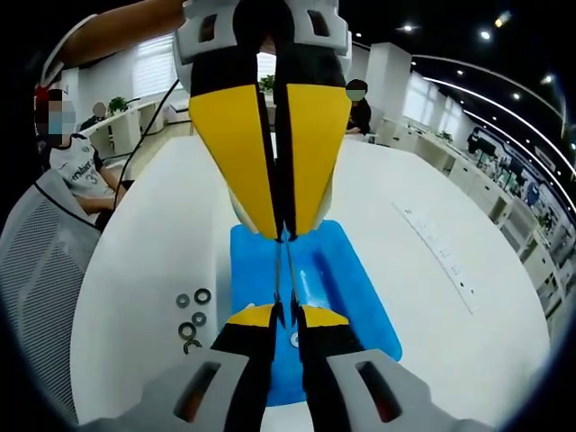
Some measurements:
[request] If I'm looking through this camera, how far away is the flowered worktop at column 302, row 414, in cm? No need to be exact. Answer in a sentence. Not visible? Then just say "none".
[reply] none
[request] Checking: how far is the blue container at column 346, row 288 from my camera right now, in cm? No need to be exact. Answer in a sentence. Not visible? Then just say "none".
[reply] From where the picture was taken, the blue container at column 346, row 288 is about 18 centimeters away.
[request] Locate any worktop with one point. Not visible? Then just say "none".
[reply] column 145, row 271
